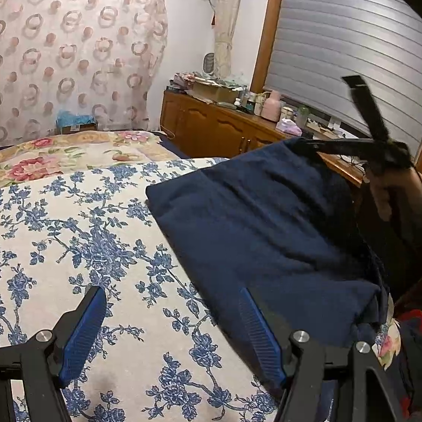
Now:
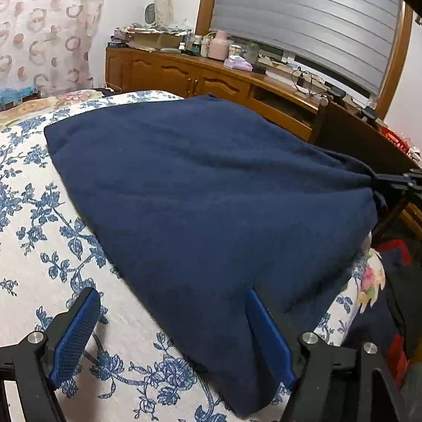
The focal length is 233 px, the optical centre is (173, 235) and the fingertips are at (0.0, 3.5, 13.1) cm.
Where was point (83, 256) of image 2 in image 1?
[200, 315]
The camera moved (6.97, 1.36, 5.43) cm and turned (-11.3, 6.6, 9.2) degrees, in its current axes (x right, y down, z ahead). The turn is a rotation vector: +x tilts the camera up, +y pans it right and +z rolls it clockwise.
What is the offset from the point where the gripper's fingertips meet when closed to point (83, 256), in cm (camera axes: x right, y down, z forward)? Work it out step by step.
Match in image 1: (200, 315)
Lens distortion: small
With the camera's turn undone = (200, 315) rotated by (11.3, -6.6, -9.2) degrees = (181, 263)
Disparity in x = 181 - 83 = 98 px
Pixels from centre = 181 - 173 = 8 px
Depth = (focal length * move right - pixels from centre * move ahead) / disparity = (233 * 6.97 - 8 * 5.43) / 98 = (1624.01 - 43.44) / 98 = 1580.57 / 98 = 16.1 cm
Right of the camera: about -6.5 cm
Down from the camera: about 1.5 cm
From the fingertips = (right, down, depth) - fingertips = (-6.5, 1.5, 16.1) - (0.0, 3.5, 13.1) = (-6.5, -2.0, 3.0) cm
Is that point where the fingertips would close? no
